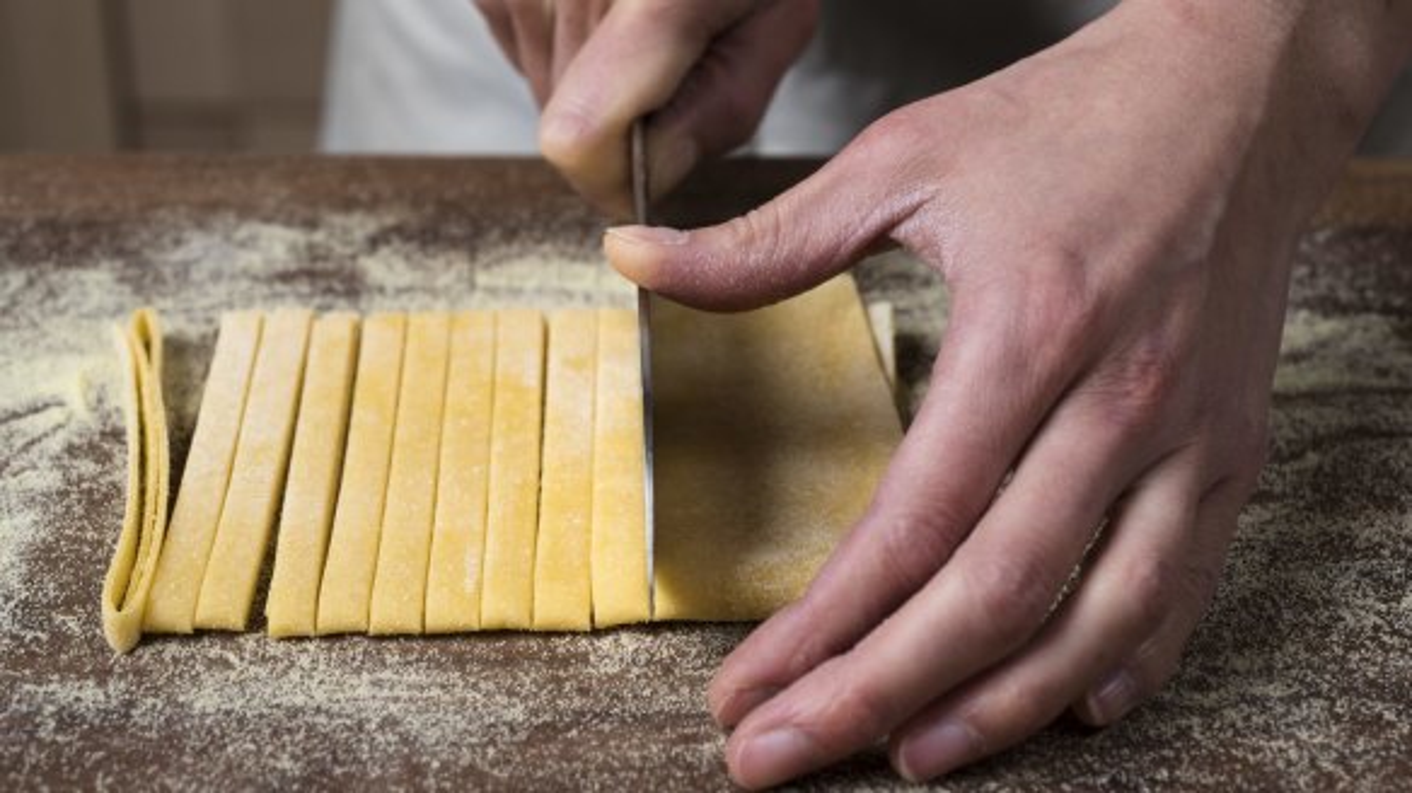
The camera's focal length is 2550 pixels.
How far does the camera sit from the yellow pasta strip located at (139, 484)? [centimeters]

51.0

